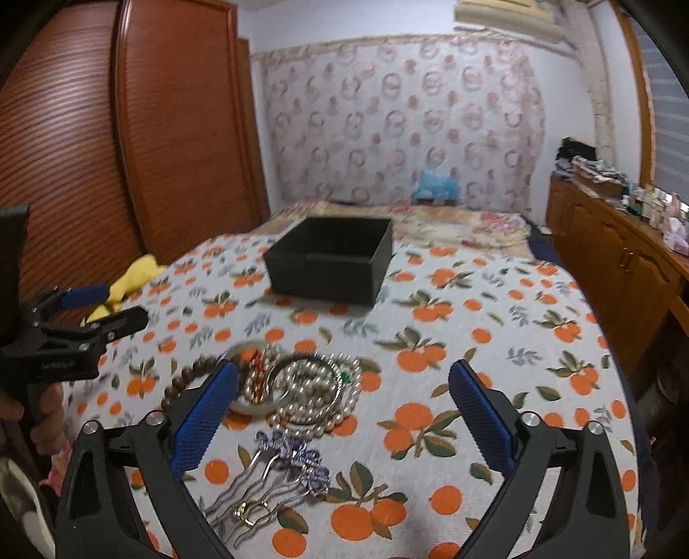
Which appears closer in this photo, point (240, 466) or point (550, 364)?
point (240, 466)

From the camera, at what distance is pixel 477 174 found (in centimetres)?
173.6

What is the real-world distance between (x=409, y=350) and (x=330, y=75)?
7.451 feet

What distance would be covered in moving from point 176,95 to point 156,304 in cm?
99.7

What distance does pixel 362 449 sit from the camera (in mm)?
157

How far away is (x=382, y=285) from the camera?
316 millimetres

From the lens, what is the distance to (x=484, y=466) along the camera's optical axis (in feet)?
0.425

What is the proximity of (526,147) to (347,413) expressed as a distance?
7.285ft

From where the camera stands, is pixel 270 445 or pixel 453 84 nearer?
pixel 270 445

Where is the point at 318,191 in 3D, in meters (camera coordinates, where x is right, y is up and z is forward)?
(-0.212, 0.873, 2.227)

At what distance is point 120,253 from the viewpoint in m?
0.696

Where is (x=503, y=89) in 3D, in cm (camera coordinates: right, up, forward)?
(120.0, 150.1, 127.0)

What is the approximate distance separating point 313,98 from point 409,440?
2.348 m

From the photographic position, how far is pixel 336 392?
0.602 feet

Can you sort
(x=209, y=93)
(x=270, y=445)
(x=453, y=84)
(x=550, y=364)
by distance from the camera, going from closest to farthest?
(x=270, y=445), (x=550, y=364), (x=209, y=93), (x=453, y=84)

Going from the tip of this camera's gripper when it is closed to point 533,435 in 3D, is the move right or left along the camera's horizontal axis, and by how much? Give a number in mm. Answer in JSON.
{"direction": "right", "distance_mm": 52}

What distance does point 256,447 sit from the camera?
0.161 meters

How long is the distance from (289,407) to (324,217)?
268 mm

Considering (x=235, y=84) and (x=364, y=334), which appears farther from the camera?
(x=235, y=84)

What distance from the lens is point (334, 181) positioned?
2139mm

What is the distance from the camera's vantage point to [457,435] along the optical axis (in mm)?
154

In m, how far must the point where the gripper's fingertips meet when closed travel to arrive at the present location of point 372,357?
0.104

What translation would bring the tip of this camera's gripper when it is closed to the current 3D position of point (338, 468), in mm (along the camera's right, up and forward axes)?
(-4, -81, 17)

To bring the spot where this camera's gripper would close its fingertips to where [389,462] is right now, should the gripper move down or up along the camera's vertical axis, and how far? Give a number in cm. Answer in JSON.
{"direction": "down", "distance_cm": 7.7}

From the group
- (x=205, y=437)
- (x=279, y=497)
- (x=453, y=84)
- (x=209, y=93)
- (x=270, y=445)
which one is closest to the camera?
(x=205, y=437)

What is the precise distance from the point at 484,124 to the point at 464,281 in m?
1.952

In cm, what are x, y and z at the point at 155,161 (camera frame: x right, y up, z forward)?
(-70.8, 48.8, 73.0)
